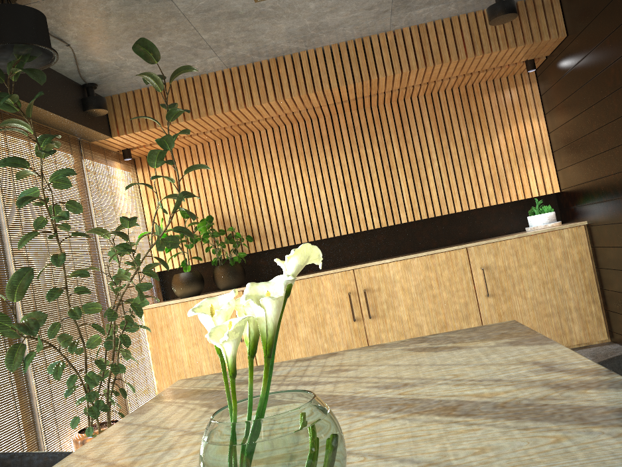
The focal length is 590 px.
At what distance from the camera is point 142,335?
6474 millimetres

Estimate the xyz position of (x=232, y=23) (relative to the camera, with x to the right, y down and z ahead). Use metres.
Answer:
(-0.66, -1.76, 4.94)

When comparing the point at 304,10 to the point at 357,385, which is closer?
the point at 357,385

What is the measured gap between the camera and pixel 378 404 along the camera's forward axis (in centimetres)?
192

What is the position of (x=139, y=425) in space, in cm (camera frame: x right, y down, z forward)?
(-67, 75, 229)

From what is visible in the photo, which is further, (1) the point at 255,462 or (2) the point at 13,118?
(2) the point at 13,118

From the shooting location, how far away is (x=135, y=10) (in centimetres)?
438

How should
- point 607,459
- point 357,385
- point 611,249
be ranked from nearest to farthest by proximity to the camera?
1. point 607,459
2. point 357,385
3. point 611,249

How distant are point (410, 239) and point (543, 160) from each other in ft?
5.78

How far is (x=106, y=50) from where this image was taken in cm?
498

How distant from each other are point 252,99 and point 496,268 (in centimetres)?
309

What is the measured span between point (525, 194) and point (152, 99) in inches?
168

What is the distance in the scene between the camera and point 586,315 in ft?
19.9

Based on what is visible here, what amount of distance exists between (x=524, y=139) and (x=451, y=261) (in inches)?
69.2

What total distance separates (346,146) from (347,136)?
0.13 metres

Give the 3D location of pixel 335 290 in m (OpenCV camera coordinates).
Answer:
(0.26, 0.61, 6.36)

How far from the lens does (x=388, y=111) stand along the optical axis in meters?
6.94

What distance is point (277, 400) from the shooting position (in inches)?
51.0

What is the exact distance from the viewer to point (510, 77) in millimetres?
6795

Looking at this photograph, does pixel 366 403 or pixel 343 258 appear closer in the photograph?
pixel 366 403

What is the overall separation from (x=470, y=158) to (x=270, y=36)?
9.23 feet

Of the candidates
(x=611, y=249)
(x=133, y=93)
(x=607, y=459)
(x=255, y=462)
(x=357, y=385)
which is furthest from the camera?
(x=133, y=93)

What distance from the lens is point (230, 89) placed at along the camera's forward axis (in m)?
5.98
